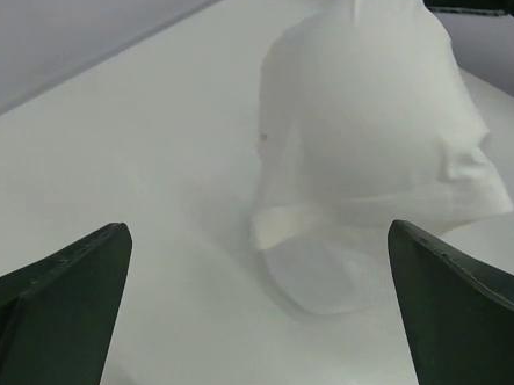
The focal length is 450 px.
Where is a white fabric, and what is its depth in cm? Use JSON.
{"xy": [373, 129], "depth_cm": 20.2}
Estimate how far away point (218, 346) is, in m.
0.48
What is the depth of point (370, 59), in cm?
20.2
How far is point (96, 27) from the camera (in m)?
0.73
